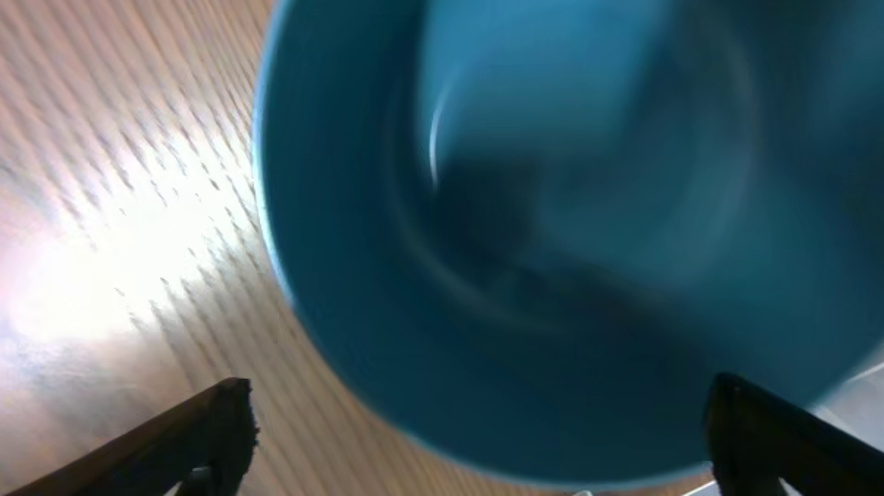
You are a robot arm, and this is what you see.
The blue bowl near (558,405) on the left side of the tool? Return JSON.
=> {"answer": false}
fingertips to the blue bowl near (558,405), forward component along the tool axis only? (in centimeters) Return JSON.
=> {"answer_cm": 4.2}
